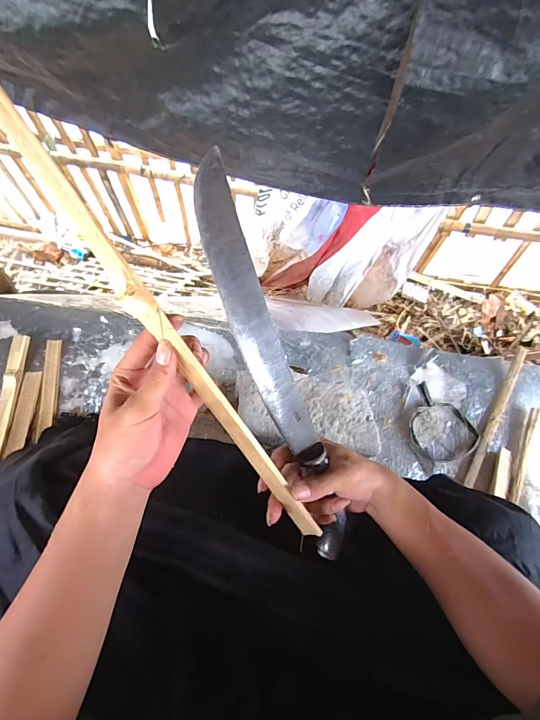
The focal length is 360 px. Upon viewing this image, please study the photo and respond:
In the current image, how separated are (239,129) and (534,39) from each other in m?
0.56

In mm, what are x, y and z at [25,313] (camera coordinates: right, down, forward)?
(-490, -94, 721)

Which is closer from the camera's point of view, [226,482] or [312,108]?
[226,482]

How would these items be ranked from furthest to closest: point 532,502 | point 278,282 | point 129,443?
point 278,282, point 532,502, point 129,443

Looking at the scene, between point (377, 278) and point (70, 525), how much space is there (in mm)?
1189

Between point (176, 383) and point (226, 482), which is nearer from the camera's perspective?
point (176, 383)

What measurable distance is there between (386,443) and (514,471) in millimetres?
224

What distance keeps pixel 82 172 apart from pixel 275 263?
0.79m

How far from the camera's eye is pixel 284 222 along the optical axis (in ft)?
3.68

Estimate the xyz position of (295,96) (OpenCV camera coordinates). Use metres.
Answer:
(0.052, -0.536, 0.732)

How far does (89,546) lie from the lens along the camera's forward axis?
0.910 ft

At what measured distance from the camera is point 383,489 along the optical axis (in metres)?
0.37

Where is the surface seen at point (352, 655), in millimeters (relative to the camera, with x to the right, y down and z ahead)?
(82, 295, 359)

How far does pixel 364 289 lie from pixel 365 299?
1.69 inches

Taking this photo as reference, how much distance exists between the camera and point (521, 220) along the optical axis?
1119 millimetres

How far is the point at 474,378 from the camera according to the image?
2.358 ft

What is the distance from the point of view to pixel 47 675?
10.21 inches

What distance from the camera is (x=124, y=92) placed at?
88.9 centimetres

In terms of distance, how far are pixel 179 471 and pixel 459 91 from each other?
76.8 cm

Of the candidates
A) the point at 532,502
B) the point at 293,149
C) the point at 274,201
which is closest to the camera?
the point at 532,502

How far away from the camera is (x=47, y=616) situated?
261 mm

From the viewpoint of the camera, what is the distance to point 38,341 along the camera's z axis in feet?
2.21

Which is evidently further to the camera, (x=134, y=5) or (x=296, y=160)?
(x=296, y=160)
